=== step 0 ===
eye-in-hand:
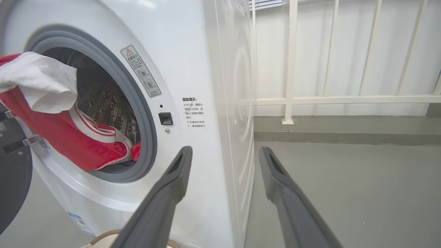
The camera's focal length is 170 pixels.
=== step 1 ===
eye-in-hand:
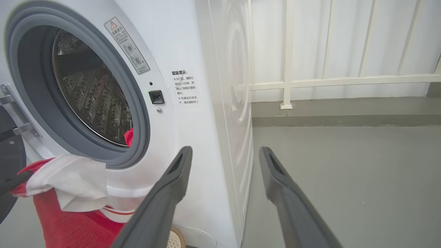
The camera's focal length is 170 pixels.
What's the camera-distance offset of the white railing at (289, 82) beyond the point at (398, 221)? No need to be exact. Just about 61 centimeters.
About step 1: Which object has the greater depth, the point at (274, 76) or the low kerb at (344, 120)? Probably the point at (274, 76).
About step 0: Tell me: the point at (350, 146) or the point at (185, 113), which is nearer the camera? That's the point at (185, 113).
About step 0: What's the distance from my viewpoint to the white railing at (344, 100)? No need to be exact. That's 104 centimeters.
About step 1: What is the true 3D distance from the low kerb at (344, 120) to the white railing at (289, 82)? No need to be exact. I'd say 40 centimeters.
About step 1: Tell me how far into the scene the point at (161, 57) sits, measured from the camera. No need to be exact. 22 centimeters.
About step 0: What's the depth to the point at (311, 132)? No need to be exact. 104 centimeters, roughly.
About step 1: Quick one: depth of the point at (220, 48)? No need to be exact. It's roughly 27 centimeters from the lens.
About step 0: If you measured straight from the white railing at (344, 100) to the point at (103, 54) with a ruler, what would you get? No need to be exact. About 125 centimeters.
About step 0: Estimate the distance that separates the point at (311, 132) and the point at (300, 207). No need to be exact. Best guess: 111 centimeters.
